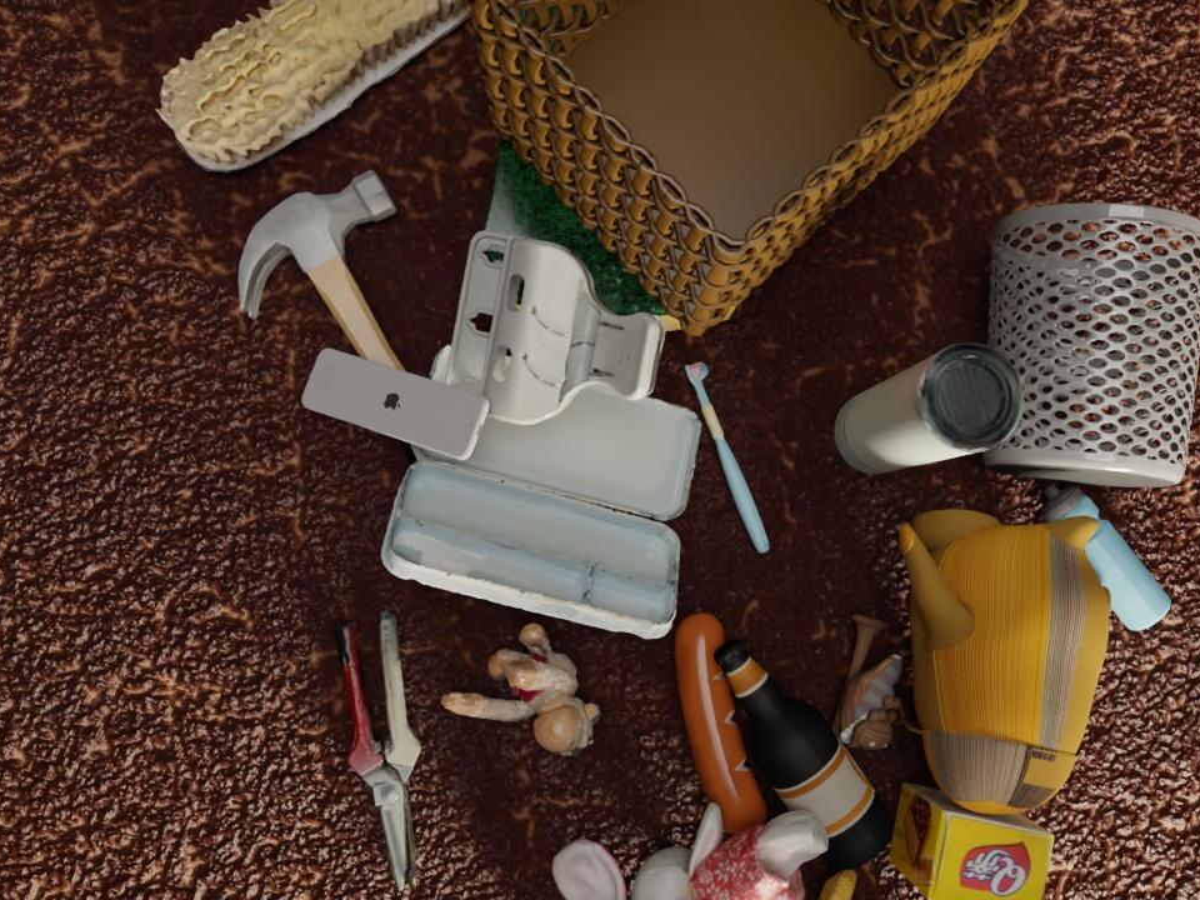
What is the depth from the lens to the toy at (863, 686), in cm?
85.4
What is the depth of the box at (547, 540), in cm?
81.8
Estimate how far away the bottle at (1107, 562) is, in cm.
89.2
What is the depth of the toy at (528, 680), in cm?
81.9
